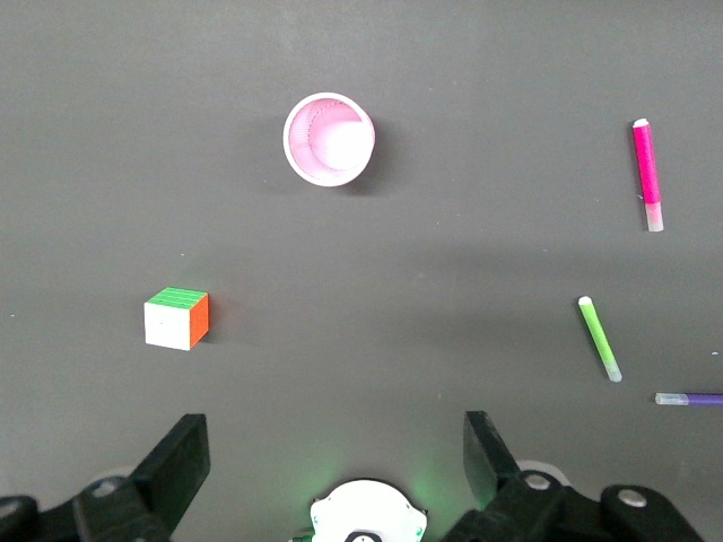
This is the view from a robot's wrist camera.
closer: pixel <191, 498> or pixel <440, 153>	pixel <191, 498>
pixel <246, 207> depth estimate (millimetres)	567
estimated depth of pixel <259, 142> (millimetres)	538
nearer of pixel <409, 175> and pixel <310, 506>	pixel <409, 175>
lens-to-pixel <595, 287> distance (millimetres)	558
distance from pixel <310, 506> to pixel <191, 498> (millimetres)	674
